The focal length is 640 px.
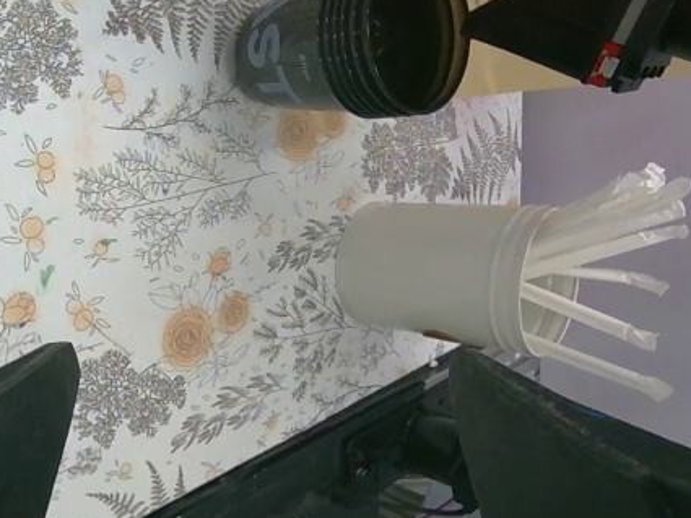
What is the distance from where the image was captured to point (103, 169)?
0.351 metres

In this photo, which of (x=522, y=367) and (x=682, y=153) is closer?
(x=682, y=153)

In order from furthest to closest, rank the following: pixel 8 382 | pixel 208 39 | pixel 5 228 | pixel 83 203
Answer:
pixel 208 39
pixel 83 203
pixel 5 228
pixel 8 382

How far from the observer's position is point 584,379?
81.9cm

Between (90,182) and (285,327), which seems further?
(285,327)

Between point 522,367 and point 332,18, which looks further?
point 522,367

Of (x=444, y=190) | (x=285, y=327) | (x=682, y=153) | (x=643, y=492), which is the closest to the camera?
(x=643, y=492)

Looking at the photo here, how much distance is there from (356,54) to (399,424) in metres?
0.374

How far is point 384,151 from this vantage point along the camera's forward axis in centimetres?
55.9

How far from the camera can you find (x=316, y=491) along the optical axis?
53.1 cm

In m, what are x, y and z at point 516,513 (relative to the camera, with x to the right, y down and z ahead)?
(0.029, 0.044, 0.113)

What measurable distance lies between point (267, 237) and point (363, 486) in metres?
0.257

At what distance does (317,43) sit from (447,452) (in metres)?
0.379

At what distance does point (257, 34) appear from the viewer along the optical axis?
15.70 inches

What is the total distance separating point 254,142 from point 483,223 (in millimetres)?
170

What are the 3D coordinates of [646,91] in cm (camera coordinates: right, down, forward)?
(31.2, -17.5, 71.3)

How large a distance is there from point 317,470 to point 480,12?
14.41 inches

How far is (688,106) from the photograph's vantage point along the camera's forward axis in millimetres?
693

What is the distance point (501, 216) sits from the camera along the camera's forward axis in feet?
1.500

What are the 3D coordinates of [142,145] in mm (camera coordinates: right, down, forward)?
(-121, -68, 371)

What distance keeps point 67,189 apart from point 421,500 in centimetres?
47.5

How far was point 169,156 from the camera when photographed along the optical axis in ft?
1.268

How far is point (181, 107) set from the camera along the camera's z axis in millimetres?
390
